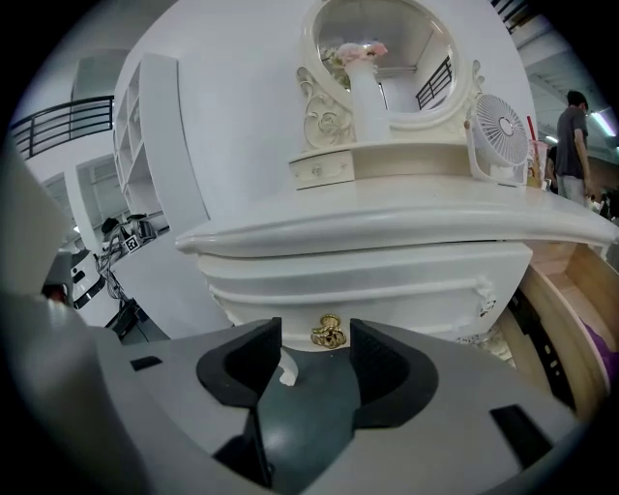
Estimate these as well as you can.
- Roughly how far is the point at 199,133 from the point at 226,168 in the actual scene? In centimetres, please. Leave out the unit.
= 28.3
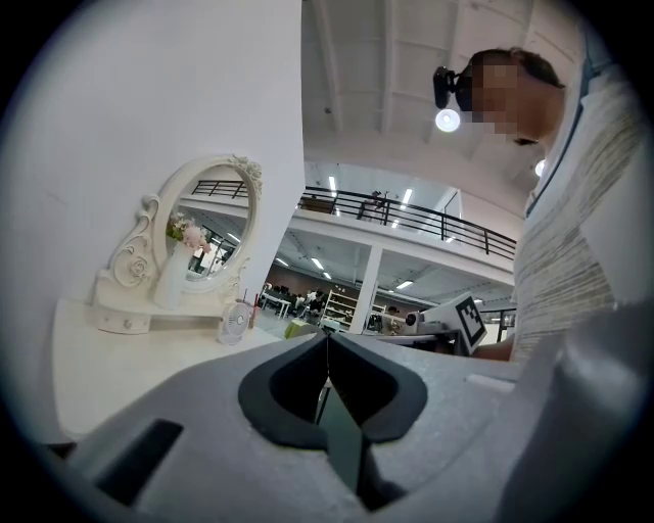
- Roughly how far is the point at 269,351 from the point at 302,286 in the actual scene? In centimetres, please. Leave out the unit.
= 588.5
